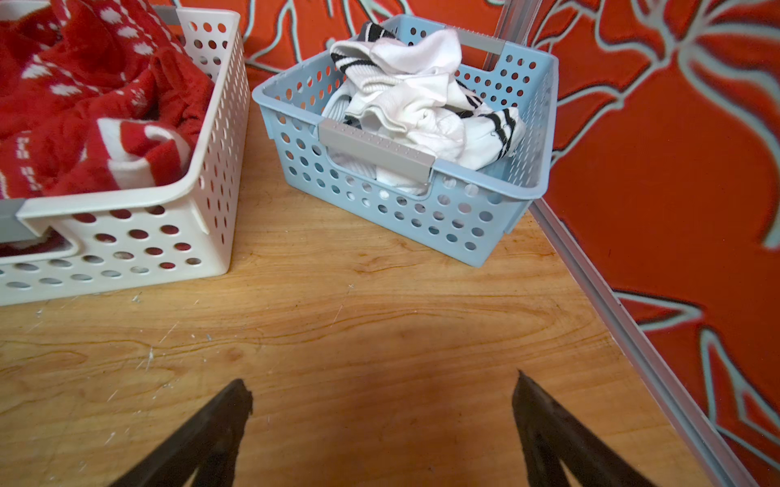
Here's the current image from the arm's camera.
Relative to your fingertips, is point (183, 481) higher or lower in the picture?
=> lower
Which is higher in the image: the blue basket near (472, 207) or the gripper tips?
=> the blue basket near (472, 207)
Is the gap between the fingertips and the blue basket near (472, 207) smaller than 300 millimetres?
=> yes
